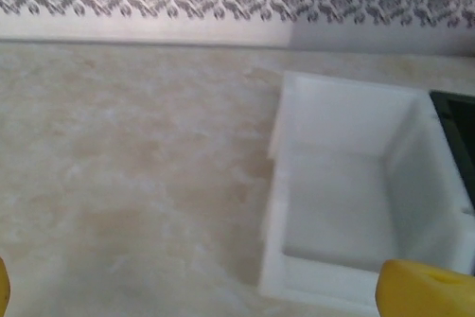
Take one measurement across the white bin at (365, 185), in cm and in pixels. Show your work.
Real span ≈ 12.3 cm
Opposite edges: (272, 184), (474, 212)
Apparent span = √((474 − 272)² + (212 − 184)²) = 204 px
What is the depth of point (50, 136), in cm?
37.9
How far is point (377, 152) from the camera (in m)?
0.356
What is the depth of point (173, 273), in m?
0.279
